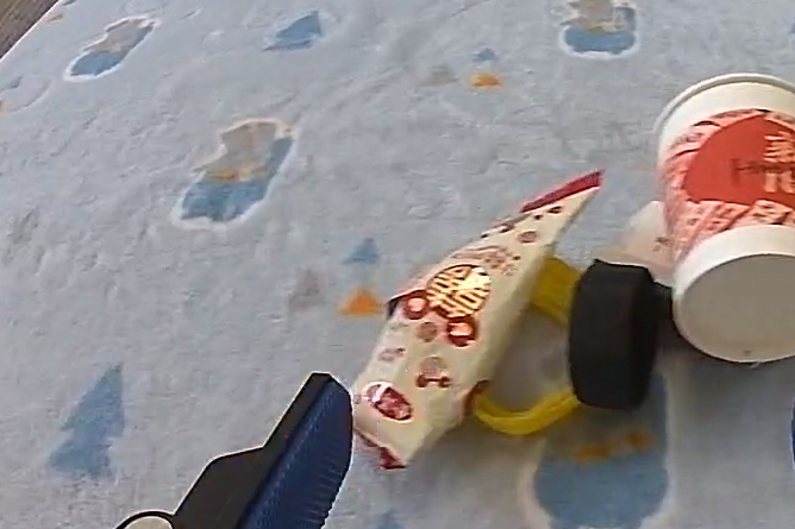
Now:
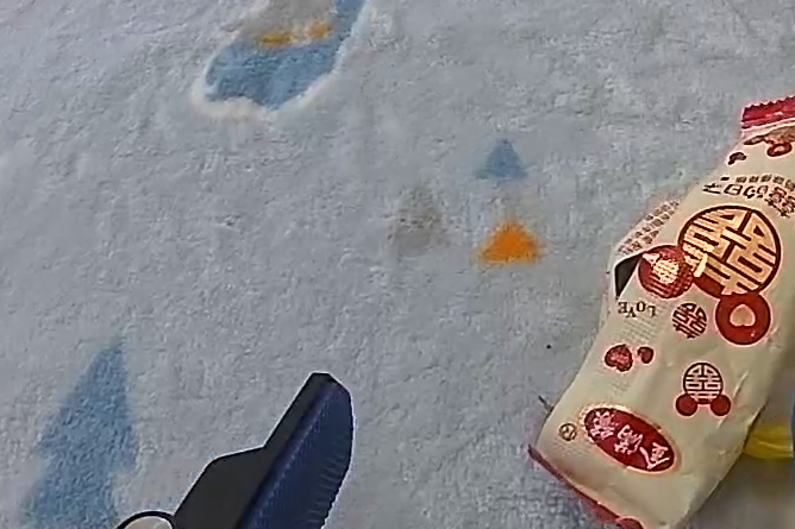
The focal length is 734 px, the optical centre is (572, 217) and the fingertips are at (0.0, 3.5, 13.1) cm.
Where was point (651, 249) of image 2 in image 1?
[410, 292]
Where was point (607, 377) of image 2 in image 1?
[380, 367]
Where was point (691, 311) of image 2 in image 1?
[429, 326]
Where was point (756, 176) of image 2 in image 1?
[486, 246]
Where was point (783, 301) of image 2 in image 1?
[489, 320]
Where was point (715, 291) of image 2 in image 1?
[445, 315]
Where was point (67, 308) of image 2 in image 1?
[87, 346]
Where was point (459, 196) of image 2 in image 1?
[333, 276]
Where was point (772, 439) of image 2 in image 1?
[503, 415]
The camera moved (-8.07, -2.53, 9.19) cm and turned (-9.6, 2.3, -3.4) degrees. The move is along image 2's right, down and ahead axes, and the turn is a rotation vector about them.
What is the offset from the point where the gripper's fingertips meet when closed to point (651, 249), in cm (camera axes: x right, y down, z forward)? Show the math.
In image 1: (410, 292)
Lens distortion: small
With the camera's turn undone = (410, 292) rotated by (9.6, -2.3, 3.4) degrees = (379, 158)
Shift in x = 379 - 651 = -272 px
Pixels from centre = 379 - 572 = -193 px
Depth = (focal length * move right - pixels from centre * move ahead) / shift = (734 * (-8.07) - (-193) * 9.19) / (-272) = (-5923.38 - (-1773.67)) / (-272) = -4149.71 / (-272) = 15.3 cm
Right of the camera = (x - centre x) * depth / focal length = (651 - 572) * 15.3 / 734 = 1.6 cm
Down from the camera = (y - centre y) * depth / focal length = (249 - 217) * 15.3 / 734 = 0.7 cm
Offset = (right, down, depth) - fingertips = (1.6, 0.7, 15.3) - (0.0, 3.5, 13.1) = (1.6, -2.8, 2.2) cm
Between the fingers? no
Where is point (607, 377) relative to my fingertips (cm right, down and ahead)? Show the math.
In image 1: (380, 367)
Lens distortion: small
With the camera's turn undone = (380, 367) rotated by (9.6, -2.3, 3.4) degrees = (347, 231)
Shift in x = 347 - 607 = -260 px
Pixels from centre = 347 - 572 = -225 px
Depth = (focal length * move right - pixels from centre * move ahead) / shift = (734 * (-8.07) - (-225) * 9.19) / (-260) = (-5923.38 - (-2067.75)) / (-260) = -3855.63 / (-260) = 14.8 cm
Right of the camera = (x - centre x) * depth / focal length = (607 - 572) * 14.8 / 734 = 0.7 cm
Down from the camera = (y - centre y) * depth / focal length = (377 - 217) * 14.8 / 734 = 3.2 cm
Offset = (right, down, depth) - fingertips = (0.7, 3.2, 14.8) - (0.0, 3.5, 13.1) = (0.7, -0.3, 1.7) cm
Between the fingers? no
